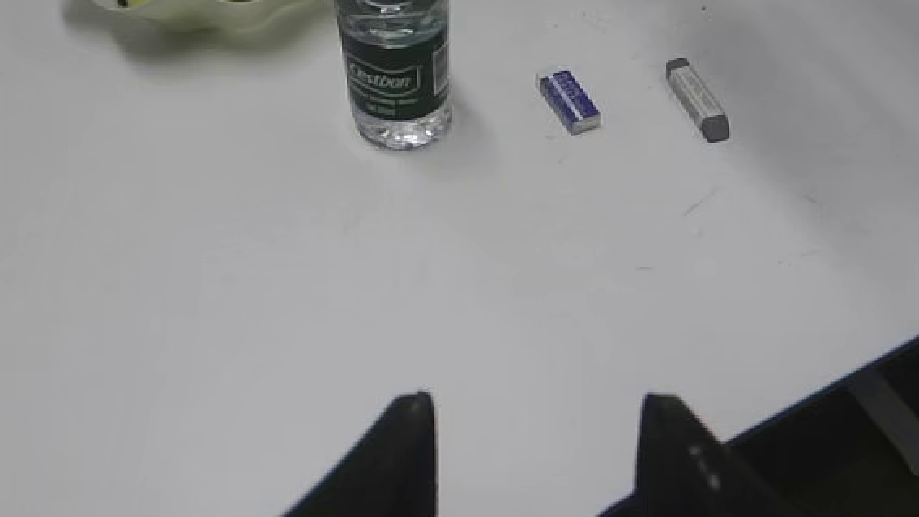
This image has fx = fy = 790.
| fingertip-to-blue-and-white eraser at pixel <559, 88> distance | 0.389 m |
